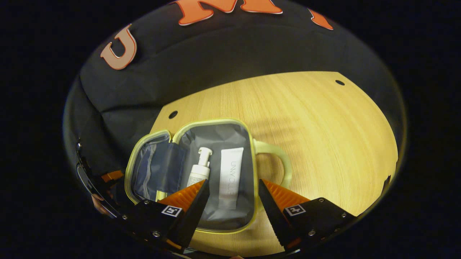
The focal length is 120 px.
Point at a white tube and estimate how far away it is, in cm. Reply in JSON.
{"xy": [228, 157], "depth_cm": 26.8}
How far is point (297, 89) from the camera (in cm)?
37.0
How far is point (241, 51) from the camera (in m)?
0.353
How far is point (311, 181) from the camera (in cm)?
20.3
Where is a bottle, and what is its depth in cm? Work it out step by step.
Location: (200, 169)
Edges: (192, 165), (209, 170)
Size in the image = √((209 − 192)² + (170 − 165)²) = 18 px
Real size ≈ 3.8 cm
Depth = focal length × real size ÷ size in the image = 120 × 3.8 ÷ 18 = 25.3 cm
